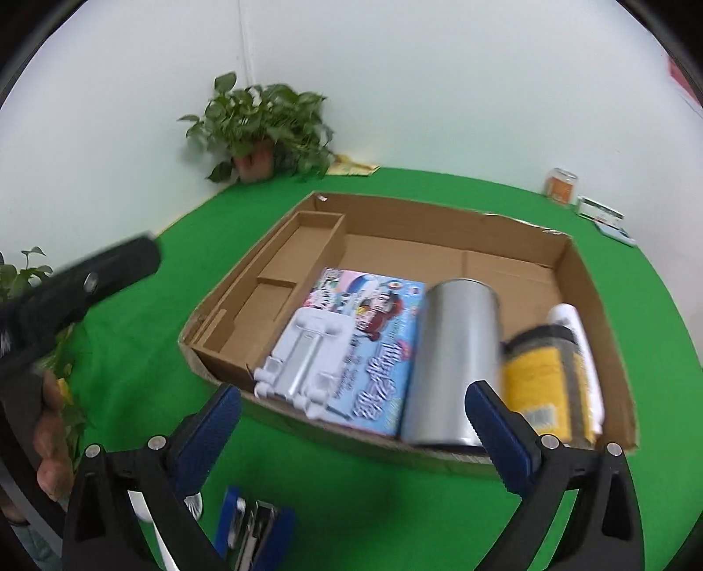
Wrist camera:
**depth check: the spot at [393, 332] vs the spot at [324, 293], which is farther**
The spot at [324, 293].

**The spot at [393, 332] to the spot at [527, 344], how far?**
12.7 centimetres.

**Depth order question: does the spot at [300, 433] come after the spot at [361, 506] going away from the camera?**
Yes.

